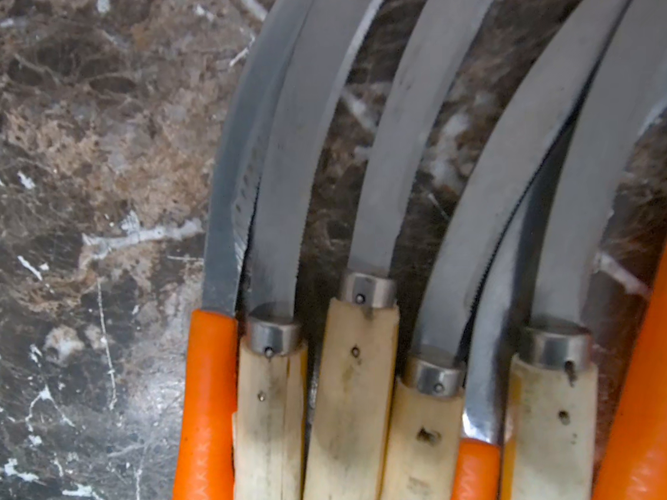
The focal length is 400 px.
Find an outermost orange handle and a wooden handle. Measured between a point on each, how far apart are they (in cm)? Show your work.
Outermost orange handle: pixel (646, 477), depth ≈ 11.0 cm
Wooden handle: pixel (359, 347), depth ≈ 10.7 cm
Offset in the image plane ≈ 8.8 cm
Depth offset = 11.0 - 10.7 = 0.3 cm
Straight-line distance = √(offset in the image plane² + depth offset²) = √(8.8² + 0.3²) = 8.8 cm
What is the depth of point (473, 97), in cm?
10.7
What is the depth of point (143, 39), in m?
0.115
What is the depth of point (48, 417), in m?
0.154
